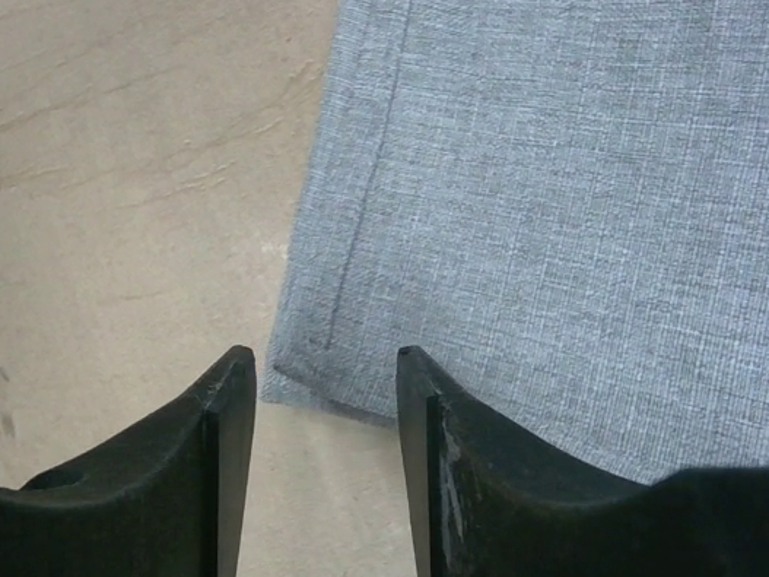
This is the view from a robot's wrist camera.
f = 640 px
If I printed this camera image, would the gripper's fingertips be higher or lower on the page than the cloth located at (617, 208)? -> lower
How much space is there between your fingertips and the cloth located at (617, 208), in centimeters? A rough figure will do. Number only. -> 8
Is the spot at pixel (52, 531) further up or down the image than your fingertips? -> down
